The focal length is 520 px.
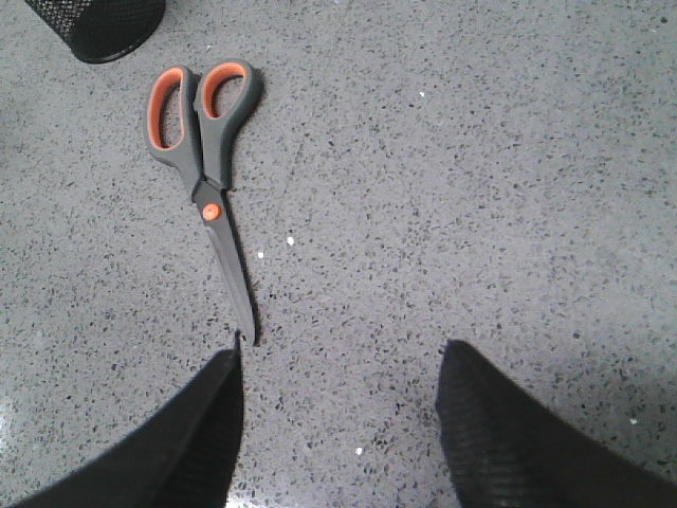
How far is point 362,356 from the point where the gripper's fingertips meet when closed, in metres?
0.12

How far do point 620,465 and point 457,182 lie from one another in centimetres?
20.4

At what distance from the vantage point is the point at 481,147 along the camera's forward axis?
268mm

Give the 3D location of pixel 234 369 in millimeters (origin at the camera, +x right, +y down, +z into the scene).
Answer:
(-21, 25, 102)

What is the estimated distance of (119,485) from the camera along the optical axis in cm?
6.7

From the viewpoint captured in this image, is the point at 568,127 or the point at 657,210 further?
the point at 568,127

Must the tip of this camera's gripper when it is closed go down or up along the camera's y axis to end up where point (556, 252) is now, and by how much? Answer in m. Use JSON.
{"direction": "up", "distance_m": 0.028}

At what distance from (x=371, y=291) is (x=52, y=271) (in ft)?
0.64

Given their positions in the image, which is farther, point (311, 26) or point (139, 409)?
point (311, 26)

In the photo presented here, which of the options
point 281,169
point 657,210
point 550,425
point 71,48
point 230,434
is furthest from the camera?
point 71,48

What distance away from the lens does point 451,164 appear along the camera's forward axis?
26.8 cm

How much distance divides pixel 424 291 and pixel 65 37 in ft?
1.09

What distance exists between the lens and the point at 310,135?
302 mm

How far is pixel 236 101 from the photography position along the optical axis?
0.32 metres

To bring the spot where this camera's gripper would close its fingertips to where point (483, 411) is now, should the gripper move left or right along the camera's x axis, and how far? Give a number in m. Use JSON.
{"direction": "right", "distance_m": 0.023}

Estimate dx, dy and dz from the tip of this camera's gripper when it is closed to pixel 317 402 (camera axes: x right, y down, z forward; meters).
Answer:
(-0.012, 0.040, 0.116)

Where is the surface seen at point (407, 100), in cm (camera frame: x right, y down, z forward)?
(3.7, -8.1, 29.4)

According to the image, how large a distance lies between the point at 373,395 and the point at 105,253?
18.1 cm

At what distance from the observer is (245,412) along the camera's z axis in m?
0.24

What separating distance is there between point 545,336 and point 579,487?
0.17 metres

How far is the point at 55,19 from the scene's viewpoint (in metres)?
0.38

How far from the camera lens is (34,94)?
1.282 ft

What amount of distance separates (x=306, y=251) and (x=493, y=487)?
194mm

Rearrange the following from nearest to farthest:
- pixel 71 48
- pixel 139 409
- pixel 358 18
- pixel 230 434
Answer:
pixel 230 434
pixel 139 409
pixel 358 18
pixel 71 48

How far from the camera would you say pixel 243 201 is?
0.29 m

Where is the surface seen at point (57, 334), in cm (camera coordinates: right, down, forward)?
(-15.7, 5.1, 28.8)

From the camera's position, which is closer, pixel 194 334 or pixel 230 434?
pixel 230 434
